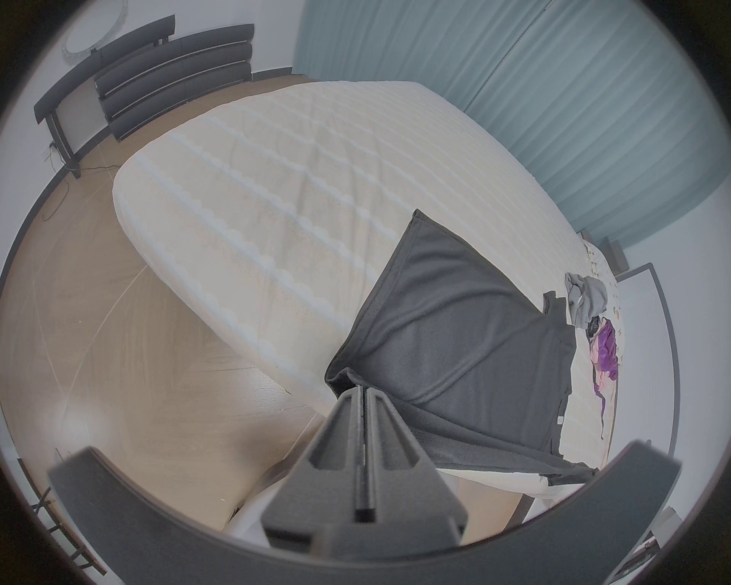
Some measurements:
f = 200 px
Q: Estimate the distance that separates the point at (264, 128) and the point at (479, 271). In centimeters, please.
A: 49.5 cm
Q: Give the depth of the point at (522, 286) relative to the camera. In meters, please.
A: 0.383 m
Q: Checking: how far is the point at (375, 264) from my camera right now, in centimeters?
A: 27.0 cm
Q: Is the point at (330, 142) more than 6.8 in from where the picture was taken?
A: Yes
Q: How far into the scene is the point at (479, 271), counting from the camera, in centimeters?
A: 33.0 cm
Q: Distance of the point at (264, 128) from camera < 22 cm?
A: No
